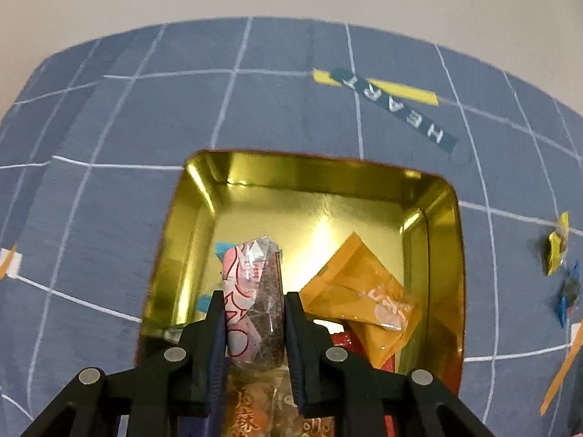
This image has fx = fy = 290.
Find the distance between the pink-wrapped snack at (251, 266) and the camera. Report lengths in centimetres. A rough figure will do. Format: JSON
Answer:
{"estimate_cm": 11}
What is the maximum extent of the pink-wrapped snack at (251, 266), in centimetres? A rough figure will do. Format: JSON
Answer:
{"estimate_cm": 5}
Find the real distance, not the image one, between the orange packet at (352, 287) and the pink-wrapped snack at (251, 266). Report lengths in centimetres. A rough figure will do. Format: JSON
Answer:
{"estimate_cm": 7}
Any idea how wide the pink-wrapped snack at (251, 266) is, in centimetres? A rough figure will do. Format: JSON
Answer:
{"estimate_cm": 2}
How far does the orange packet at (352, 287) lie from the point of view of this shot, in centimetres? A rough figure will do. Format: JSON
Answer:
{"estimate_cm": 15}
